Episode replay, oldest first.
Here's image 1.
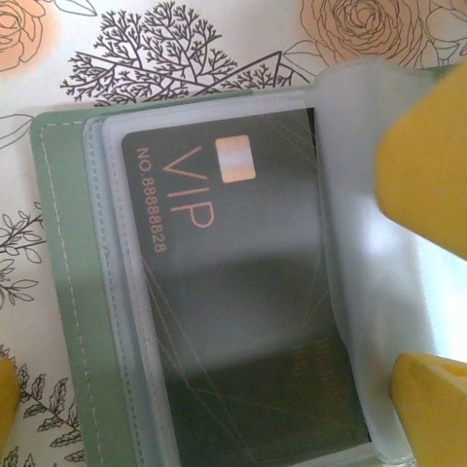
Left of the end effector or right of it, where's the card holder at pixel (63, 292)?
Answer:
left
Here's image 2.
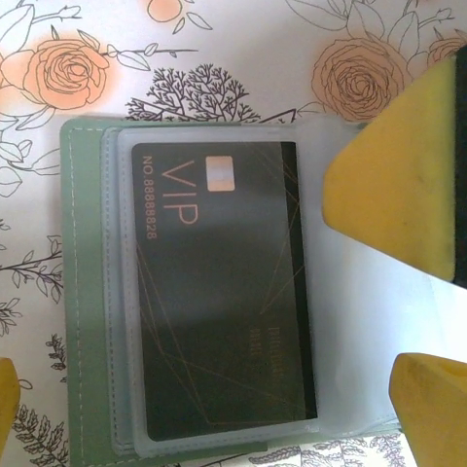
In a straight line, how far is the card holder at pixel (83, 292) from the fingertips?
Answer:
4.5 centimeters
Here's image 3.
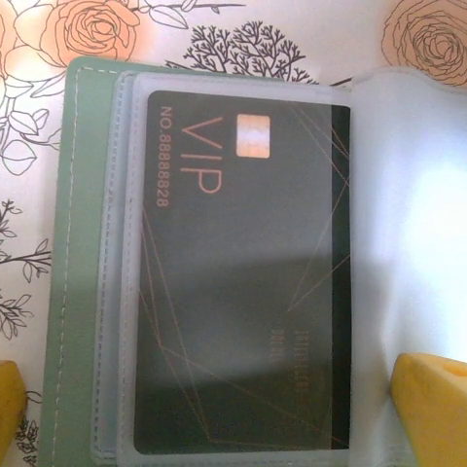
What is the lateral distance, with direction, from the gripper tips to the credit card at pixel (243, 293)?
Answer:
right by 0.9 centimeters
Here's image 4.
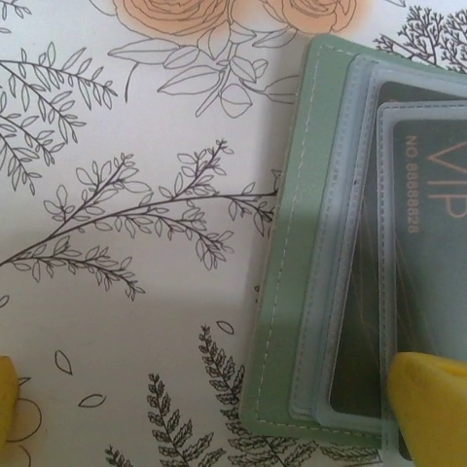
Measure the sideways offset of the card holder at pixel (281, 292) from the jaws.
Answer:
right by 2.0 centimeters
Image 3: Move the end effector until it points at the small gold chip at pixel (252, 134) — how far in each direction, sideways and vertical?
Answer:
right by 1.2 centimeters / up by 5.3 centimeters
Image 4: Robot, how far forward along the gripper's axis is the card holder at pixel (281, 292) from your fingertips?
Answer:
1.1 centimeters
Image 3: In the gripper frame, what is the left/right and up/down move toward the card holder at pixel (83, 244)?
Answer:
left by 3.0 centimeters / up by 3.0 centimeters
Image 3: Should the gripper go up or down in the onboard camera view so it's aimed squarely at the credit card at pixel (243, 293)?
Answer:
up
